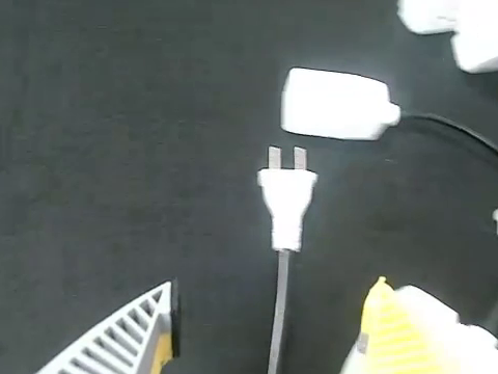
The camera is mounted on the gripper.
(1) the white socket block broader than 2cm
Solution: Yes.
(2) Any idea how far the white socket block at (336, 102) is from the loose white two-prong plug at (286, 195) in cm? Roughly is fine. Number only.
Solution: 6
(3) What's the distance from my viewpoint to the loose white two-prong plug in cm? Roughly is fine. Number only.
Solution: 22
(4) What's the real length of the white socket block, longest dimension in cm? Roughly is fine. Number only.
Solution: 6
